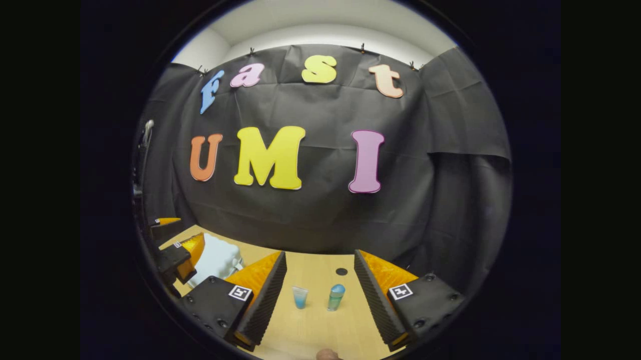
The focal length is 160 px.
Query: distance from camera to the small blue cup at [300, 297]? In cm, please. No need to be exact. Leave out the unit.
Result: 34
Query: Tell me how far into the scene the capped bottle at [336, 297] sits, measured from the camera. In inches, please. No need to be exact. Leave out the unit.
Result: 13
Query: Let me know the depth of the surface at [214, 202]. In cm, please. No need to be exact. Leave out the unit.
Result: 78
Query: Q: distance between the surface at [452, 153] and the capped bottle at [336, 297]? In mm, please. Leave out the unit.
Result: 951
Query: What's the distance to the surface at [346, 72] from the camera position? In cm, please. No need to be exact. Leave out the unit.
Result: 69
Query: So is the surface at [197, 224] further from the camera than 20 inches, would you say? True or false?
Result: True.
